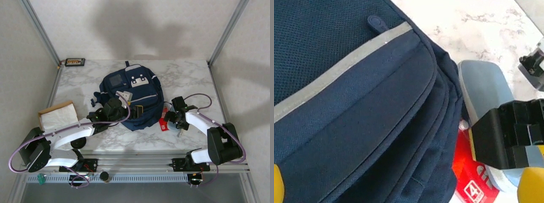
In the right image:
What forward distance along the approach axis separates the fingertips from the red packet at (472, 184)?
about 15.4 cm

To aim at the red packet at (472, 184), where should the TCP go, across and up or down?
right by 8.1 cm; down by 16.9 cm

